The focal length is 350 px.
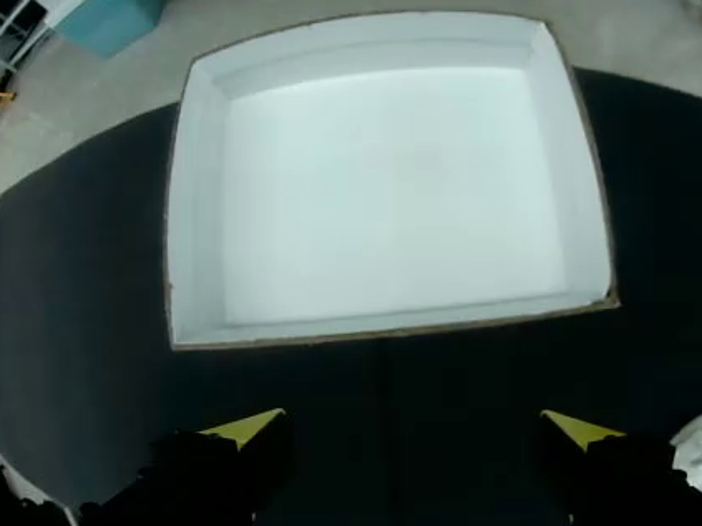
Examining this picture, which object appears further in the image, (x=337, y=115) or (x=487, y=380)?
(x=337, y=115)

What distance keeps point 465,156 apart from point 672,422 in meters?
0.433

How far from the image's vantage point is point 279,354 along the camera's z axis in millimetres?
360

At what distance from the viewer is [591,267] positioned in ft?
0.834

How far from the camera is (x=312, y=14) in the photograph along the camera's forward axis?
469mm

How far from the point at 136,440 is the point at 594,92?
777 millimetres

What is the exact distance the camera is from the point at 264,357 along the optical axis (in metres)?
0.362

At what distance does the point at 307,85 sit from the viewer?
38.6 centimetres

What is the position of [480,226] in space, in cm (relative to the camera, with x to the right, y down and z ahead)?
(13.0, -3.8, 33.8)

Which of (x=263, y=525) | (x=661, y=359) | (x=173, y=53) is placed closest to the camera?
(x=661, y=359)

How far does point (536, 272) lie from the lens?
323 millimetres

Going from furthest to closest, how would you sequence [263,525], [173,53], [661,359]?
[173,53] > [263,525] > [661,359]

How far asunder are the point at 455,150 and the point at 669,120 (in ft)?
1.095

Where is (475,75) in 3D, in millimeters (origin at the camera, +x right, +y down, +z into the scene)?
(136, -225, 353)

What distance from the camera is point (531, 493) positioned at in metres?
0.298

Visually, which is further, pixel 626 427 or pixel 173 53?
pixel 173 53

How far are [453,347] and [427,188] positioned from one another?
0.165 meters

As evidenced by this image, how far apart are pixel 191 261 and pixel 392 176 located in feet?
0.719

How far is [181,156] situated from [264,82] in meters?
0.147

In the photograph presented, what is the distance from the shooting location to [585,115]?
0.238 m

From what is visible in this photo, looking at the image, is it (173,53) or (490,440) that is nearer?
(490,440)

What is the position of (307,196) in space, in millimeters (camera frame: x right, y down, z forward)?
(-47, -71, 370)

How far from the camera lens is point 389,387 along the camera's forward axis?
0.338m
